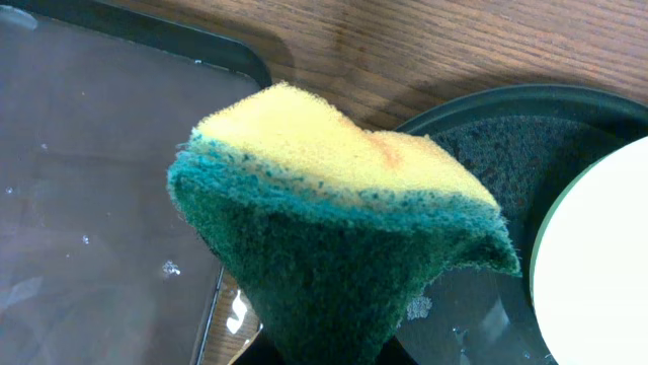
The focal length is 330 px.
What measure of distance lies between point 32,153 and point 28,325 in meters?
0.105

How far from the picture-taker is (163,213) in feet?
0.671

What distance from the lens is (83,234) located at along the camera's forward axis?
20.1 centimetres

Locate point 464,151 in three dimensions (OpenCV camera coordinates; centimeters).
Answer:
(9.1, -2.1, 21.6)

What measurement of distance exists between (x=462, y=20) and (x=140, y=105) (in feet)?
0.707

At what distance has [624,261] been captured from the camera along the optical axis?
0.214 metres

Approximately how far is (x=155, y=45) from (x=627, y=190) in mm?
309

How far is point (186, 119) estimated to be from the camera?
0.204 m

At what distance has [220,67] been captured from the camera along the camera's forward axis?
8.01 inches

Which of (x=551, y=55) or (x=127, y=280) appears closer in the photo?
(x=127, y=280)

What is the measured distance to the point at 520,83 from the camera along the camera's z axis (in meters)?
0.223

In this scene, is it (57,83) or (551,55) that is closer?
(57,83)

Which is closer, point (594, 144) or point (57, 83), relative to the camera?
point (57, 83)

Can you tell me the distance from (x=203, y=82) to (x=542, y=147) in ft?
0.741

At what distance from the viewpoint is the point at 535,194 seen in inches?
8.70

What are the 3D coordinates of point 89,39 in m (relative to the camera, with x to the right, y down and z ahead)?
(-0.144, -0.087, 0.197)

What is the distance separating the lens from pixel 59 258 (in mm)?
200

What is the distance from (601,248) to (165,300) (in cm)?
28.2

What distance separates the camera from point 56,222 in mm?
199

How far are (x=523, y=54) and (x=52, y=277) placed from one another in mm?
338

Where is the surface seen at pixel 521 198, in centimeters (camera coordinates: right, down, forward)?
(13.2, 1.0, 22.1)
